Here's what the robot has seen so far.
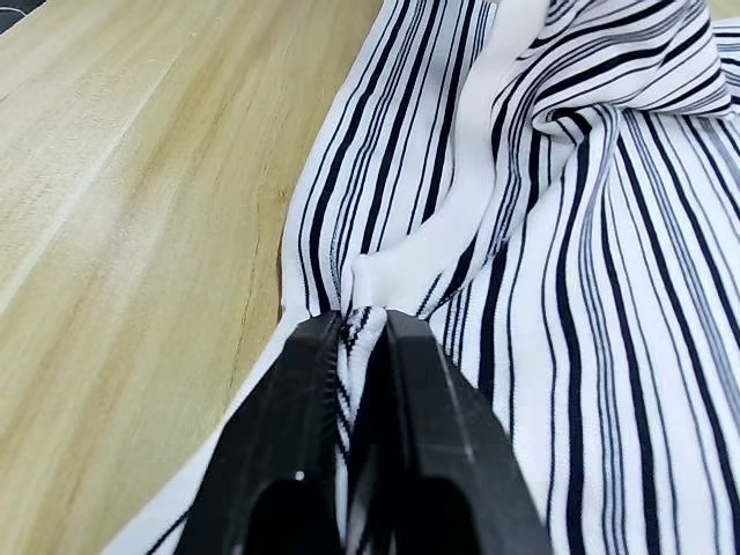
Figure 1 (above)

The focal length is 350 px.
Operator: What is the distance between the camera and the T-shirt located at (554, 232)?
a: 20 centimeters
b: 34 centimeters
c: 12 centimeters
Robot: c
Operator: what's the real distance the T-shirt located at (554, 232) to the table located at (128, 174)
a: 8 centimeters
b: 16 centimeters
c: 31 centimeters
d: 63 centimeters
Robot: b
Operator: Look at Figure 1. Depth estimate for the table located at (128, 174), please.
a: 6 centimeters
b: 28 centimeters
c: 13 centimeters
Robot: c
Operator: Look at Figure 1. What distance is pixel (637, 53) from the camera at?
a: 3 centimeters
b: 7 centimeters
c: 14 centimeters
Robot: c
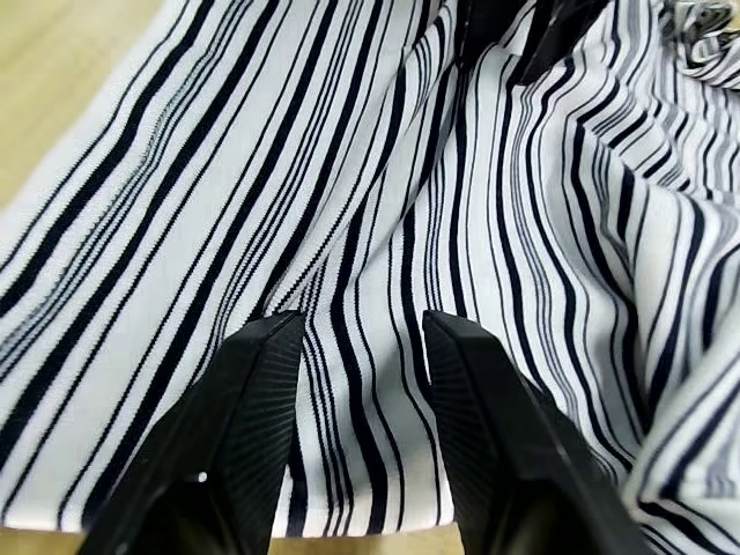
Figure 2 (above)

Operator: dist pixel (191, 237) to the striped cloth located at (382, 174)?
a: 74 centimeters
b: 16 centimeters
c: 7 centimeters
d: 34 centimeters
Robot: c
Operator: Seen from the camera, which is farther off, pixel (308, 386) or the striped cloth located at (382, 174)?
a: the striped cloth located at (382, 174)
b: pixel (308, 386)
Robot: a
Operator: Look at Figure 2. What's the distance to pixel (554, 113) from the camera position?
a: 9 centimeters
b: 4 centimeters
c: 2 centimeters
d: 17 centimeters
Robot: d
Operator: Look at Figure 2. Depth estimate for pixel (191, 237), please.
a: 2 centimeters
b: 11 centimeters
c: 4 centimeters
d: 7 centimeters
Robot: b
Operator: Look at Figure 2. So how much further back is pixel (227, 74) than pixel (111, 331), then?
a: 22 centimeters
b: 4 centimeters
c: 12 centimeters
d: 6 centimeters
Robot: b
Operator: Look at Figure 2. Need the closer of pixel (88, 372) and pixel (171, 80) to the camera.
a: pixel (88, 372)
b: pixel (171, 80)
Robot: a
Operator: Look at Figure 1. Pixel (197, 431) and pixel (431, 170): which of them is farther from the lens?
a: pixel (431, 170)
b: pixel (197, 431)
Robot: a
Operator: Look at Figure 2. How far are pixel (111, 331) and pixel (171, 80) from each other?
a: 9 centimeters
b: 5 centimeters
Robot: a
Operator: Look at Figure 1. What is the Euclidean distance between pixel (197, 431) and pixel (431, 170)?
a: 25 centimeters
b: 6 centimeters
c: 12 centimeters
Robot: c
